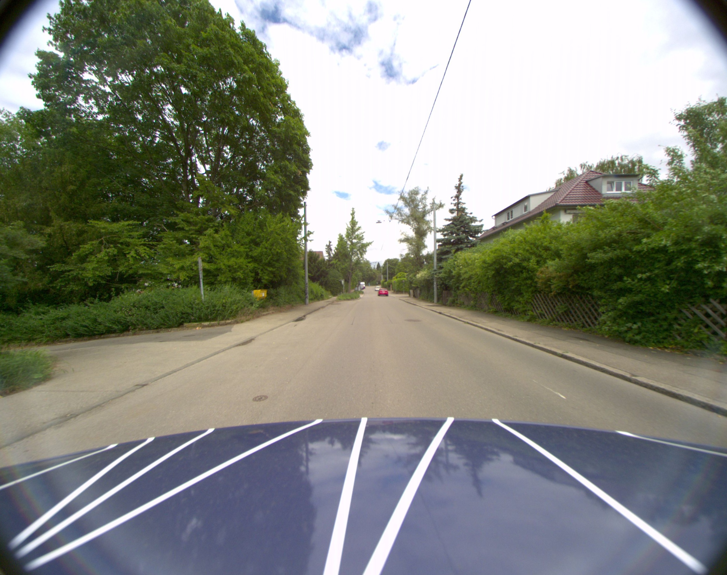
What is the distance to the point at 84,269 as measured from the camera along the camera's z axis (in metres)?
11.0

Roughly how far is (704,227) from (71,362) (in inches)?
548

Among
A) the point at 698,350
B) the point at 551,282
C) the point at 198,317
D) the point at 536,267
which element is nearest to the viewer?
the point at 698,350

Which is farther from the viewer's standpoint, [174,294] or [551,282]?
[174,294]

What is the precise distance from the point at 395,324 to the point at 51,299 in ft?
51.1

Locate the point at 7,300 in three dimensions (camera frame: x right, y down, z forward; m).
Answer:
(-7.67, 0.22, 5.48)

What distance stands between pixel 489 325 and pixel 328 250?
48.4 m

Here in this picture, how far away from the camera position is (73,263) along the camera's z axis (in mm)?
10985

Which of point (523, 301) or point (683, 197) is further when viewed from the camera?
point (523, 301)

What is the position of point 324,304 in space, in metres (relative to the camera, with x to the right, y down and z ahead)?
(-3.75, 1.36, 23.98)

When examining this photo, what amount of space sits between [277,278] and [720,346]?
17187mm

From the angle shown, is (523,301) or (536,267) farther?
(523,301)

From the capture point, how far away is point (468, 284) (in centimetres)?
1593

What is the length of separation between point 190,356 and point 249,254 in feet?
29.4

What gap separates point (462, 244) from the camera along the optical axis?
22706 millimetres

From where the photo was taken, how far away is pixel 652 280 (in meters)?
5.37

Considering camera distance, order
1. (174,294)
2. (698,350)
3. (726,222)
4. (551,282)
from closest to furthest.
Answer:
(726,222) → (698,350) → (551,282) → (174,294)

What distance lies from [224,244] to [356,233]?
22.4m

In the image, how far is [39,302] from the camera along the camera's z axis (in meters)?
11.2

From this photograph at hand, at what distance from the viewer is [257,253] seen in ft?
47.2

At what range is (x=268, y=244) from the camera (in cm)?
1377

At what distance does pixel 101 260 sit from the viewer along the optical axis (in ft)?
34.8

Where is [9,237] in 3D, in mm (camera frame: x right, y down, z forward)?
(-8137, -1215, 5840)
